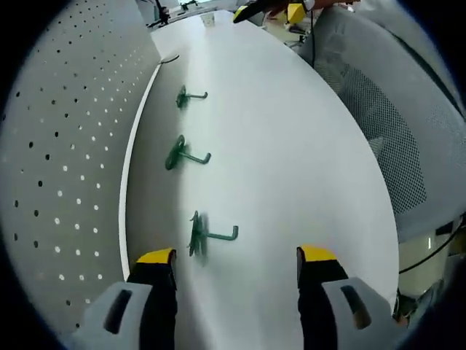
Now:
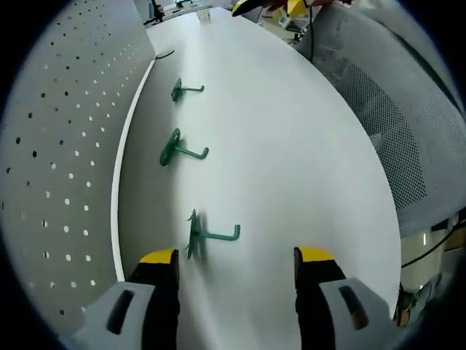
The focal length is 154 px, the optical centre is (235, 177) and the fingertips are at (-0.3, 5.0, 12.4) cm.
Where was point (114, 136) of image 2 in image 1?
[122, 141]
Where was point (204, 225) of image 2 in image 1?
[206, 225]
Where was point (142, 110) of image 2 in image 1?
[148, 116]
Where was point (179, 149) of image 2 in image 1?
[183, 154]
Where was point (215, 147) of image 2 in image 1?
[218, 152]
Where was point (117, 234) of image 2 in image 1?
[125, 234]
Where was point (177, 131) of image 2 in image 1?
[181, 138]
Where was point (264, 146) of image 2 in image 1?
[264, 152]
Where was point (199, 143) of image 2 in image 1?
[202, 148]
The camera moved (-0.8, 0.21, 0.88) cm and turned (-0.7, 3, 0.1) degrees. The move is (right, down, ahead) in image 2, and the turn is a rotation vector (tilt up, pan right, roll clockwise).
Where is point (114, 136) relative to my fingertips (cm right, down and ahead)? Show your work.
Same point in image 1: (122, 141)
Lens distortion: too large to triangulate
Depth ≈ 16.3 cm
Right of the camera ≈ -17.0 cm
Down from the camera ≈ -5.8 cm
Offset = (right, down, depth) - fingertips = (-17.0, -5.8, 16.3) - (-0.3, 5.0, 12.4) = (-16.7, -10.8, 3.9) cm
Would the fingertips close on that exact spot? no
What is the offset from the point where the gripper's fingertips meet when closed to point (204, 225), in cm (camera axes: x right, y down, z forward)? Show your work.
Same point in image 1: (206, 225)
Lens distortion: small
With the camera's turn undone = (206, 225) rotated by (0.7, -3, -0.1) degrees = (198, 224)
Disparity in x = 198 - 204 = -6 px, too small to triangulate
Depth ≈ 13.7 cm
Right of the camera = (x - centre x) * depth / focal length = (204 - 235) * 13.7 / 154 = -2.8 cm
Down from the camera = (y - centre y) * depth / focal length = (225 - 177) * 13.7 / 154 = 4.3 cm
Offset = (right, down, depth) - fingertips = (-2.8, 4.3, 13.7) - (-0.3, 5.0, 12.4) = (-2.5, -0.7, 1.3) cm
Would the fingertips close on that exact spot? maybe
